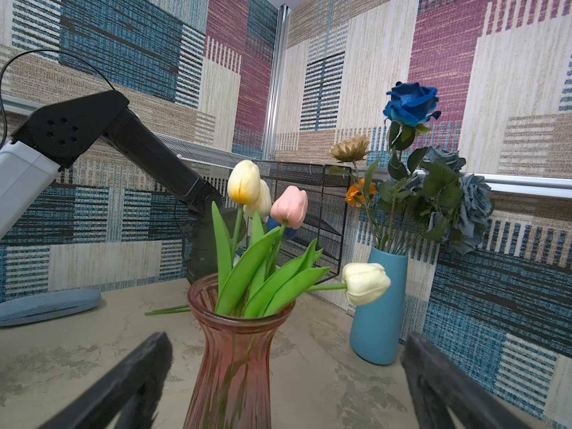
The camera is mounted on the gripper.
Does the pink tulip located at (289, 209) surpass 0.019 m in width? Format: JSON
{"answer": true}
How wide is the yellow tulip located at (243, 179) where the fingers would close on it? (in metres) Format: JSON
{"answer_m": 0.033}
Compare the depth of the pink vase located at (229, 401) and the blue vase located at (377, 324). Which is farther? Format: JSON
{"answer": "blue vase"}
